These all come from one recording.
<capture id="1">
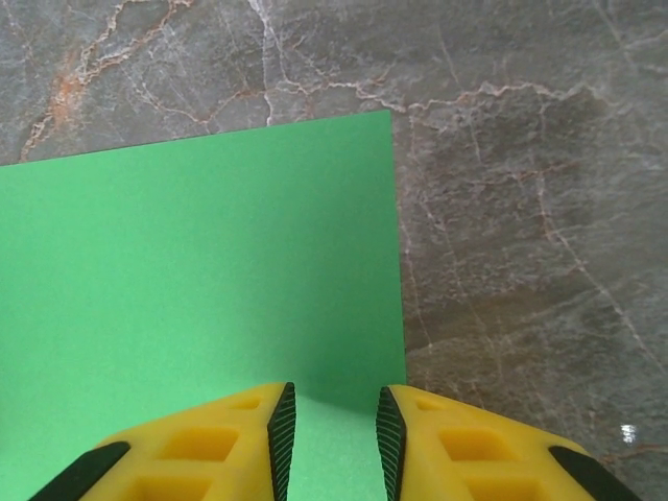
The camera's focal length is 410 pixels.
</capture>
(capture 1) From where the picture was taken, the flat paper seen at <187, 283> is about 10.7 cm away.
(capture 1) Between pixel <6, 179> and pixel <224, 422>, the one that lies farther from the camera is pixel <6, 179>.
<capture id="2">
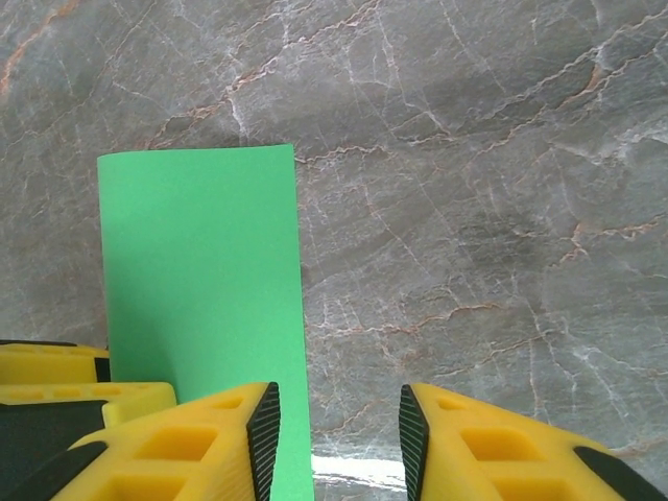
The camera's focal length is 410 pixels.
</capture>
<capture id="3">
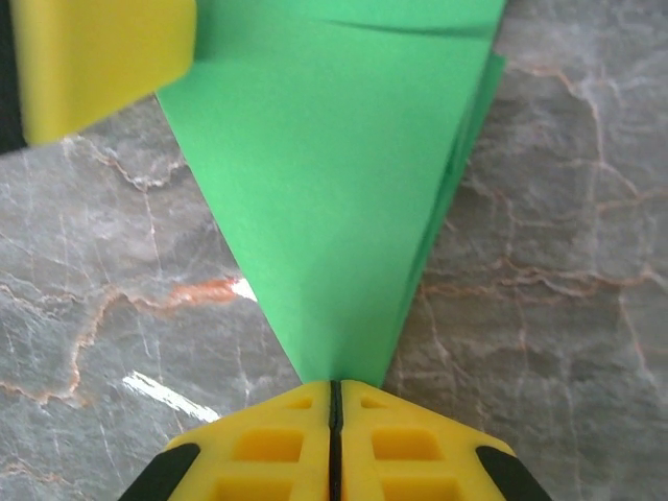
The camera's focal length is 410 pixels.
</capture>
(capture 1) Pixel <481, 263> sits 8.0 cm from the camera.
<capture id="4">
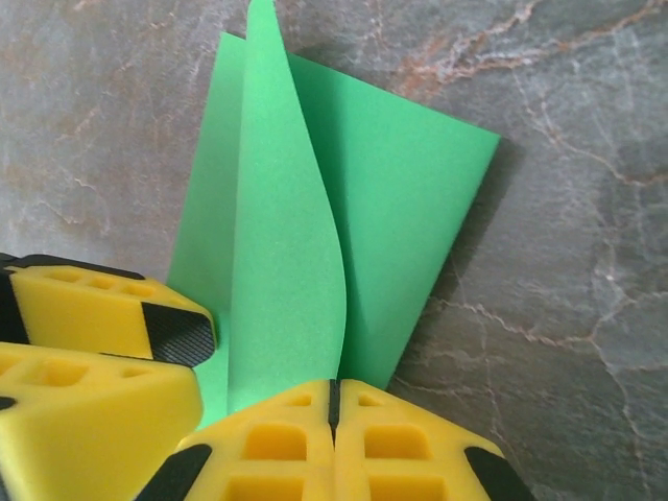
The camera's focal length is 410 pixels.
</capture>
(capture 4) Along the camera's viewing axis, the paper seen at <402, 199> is 8.4 cm out.
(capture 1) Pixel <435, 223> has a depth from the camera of 8.1 cm.
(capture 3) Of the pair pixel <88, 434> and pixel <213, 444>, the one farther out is pixel <88, 434>.
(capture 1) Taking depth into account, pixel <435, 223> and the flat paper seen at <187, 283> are 6.6 cm apart.
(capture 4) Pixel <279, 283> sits 10.0 cm from the camera.
